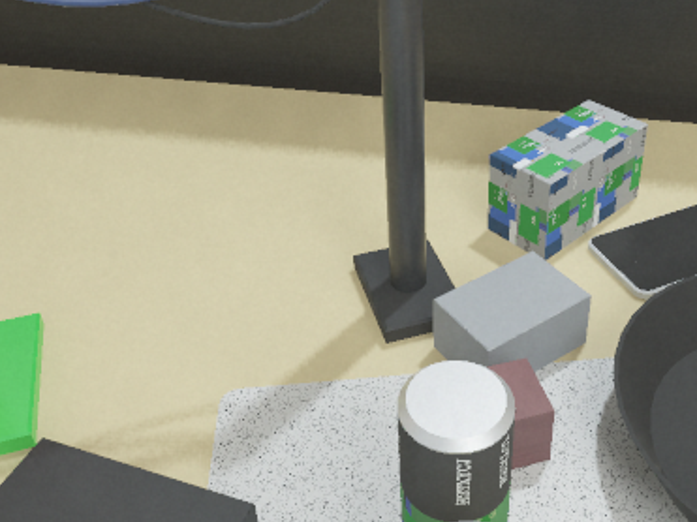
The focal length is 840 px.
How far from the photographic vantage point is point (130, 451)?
0.547 metres

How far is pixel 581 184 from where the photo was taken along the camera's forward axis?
2.105 ft

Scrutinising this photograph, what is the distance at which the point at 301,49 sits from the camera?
0.917m

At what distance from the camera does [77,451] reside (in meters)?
0.515

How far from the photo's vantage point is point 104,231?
28.69 inches

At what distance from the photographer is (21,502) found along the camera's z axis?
491 millimetres

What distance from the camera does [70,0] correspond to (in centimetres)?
44.4

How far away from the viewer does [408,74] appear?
50.8 cm
